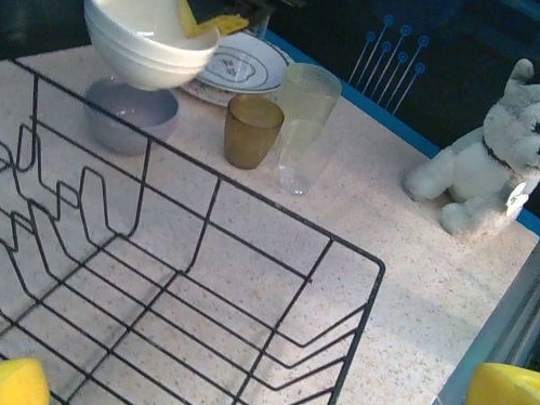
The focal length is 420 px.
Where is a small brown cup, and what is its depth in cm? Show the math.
Pixel: (251, 130)
Edge pixels: (254, 95), (254, 168)
Apparent size = 168 - 95 = 73 px
Actual size ≈ 9.4 cm
Distance from the camera = focal length * actual size / apparent size = 420 * 9.4 / 73 = 54.1 cm
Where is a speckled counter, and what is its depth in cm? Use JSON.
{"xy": [422, 285], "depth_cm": 51.4}
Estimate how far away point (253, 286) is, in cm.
45.4
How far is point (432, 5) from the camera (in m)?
0.668
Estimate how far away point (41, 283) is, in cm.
39.8
